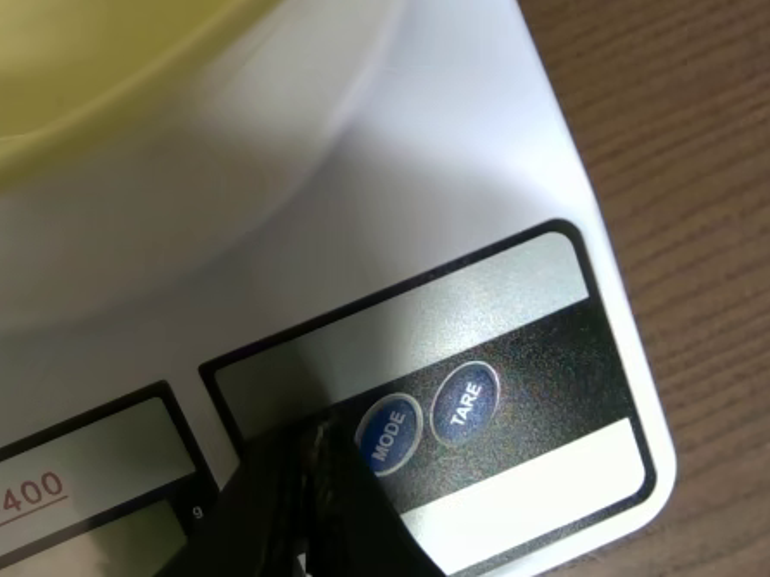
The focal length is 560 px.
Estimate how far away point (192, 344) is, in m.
0.092
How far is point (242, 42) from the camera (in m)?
0.085
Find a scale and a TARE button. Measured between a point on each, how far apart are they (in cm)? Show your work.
Scale: pixel (413, 310), depth: about 9.4 cm
TARE button: pixel (467, 398), depth: about 9.6 cm
Difference in the image plane: about 1.8 cm
Depth difference = 9.6 - 9.4 = 0.2 cm
Straight-line distance = sqrt(difference in the image plane^2 + depth difference^2) = sqrt(1.8^2 + 0.2^2) = 1.8 cm
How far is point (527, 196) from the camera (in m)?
0.093
